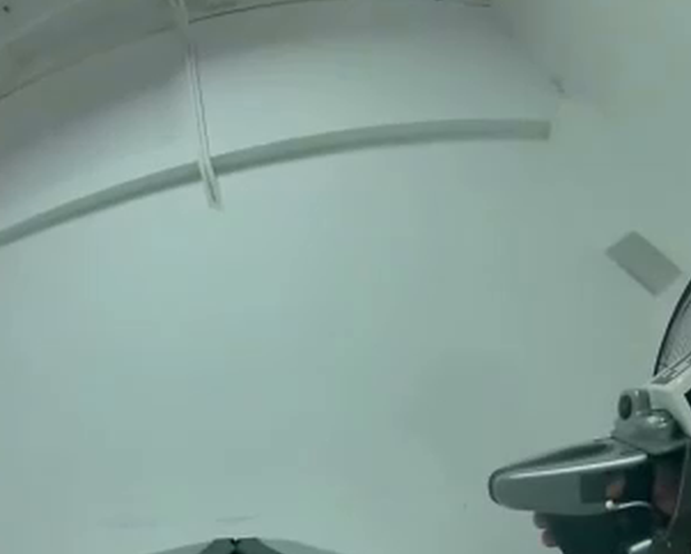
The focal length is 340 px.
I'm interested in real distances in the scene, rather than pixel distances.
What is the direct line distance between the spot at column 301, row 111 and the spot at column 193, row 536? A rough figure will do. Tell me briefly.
approx 55 inches
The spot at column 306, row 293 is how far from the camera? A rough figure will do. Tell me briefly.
I'd say 39 inches.
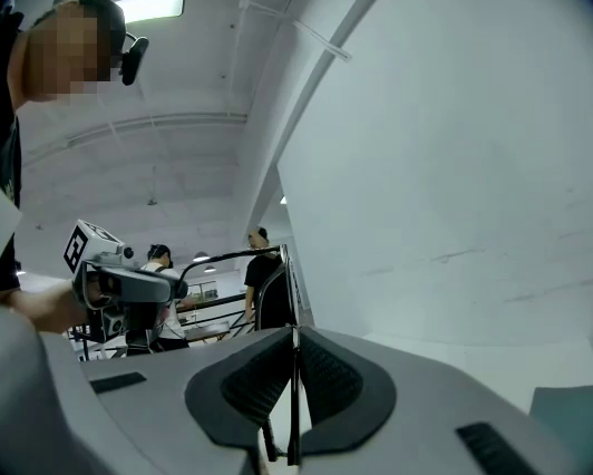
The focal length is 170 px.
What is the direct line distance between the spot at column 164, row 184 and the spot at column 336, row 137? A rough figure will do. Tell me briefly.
approx 163 inches
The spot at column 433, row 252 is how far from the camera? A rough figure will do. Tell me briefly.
I'd say 17 inches.
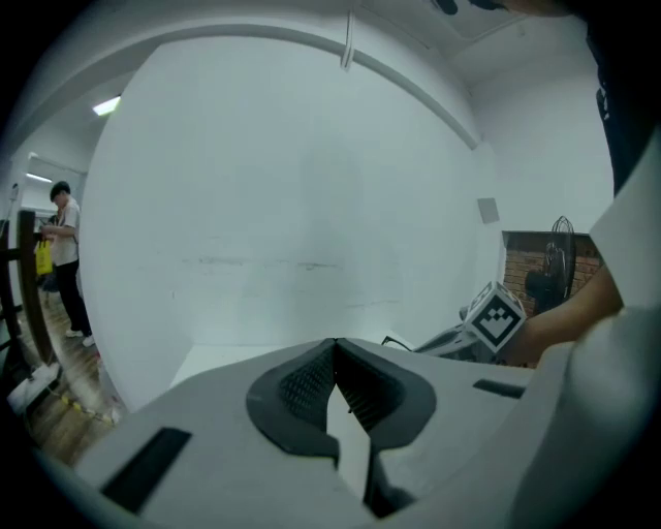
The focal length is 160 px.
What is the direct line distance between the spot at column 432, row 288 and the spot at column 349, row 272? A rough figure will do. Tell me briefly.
approx 21 inches
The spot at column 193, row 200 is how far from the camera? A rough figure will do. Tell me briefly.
I'd say 14 inches.
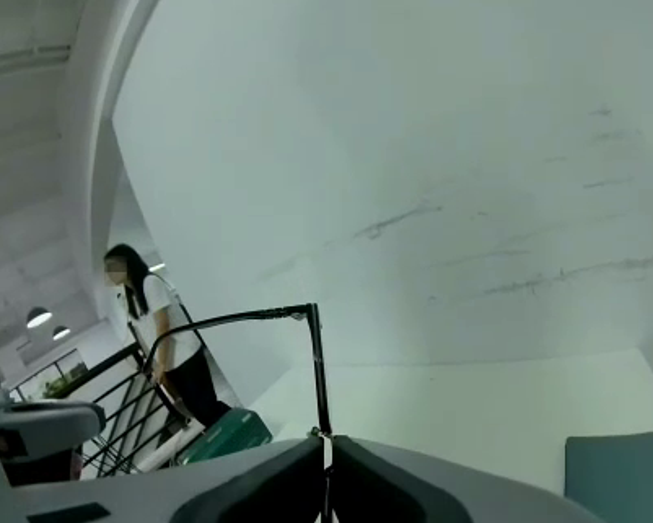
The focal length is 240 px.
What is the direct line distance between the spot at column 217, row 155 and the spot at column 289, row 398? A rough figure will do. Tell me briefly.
approx 25 inches
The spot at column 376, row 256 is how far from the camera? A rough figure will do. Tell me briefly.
I'd say 18 inches.
